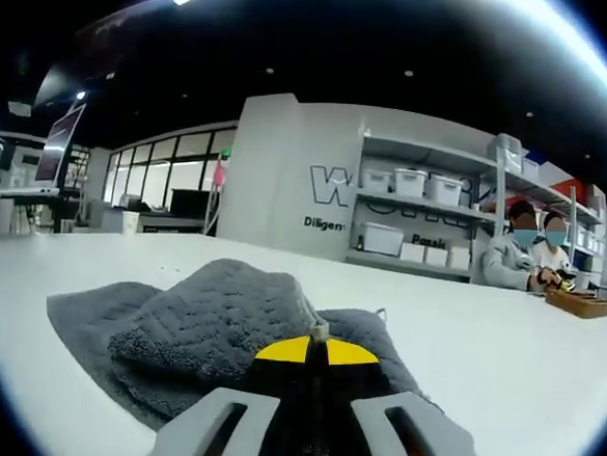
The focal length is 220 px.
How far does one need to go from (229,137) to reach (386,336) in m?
4.061

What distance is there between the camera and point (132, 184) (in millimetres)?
4372

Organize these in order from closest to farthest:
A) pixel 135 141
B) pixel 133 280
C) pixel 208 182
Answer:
pixel 133 280 → pixel 208 182 → pixel 135 141

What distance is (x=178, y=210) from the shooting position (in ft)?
11.673

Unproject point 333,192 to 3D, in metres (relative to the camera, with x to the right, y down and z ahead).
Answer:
(0.355, -0.419, 2.568)

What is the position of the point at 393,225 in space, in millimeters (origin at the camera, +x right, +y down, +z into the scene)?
(1027, -31, 2362)

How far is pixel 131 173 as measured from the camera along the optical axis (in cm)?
440.6

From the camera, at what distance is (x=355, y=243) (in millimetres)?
2436

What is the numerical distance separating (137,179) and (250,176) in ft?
12.917

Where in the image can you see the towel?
(194, 338)

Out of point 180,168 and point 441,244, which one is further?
point 180,168

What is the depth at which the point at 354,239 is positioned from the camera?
2456 mm

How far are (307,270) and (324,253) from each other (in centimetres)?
198.9

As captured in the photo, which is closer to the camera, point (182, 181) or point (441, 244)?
point (441, 244)

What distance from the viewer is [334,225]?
2.554 metres

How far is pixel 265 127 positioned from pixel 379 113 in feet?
4.904

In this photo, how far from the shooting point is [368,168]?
2426mm

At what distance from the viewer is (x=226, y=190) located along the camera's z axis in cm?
276.0
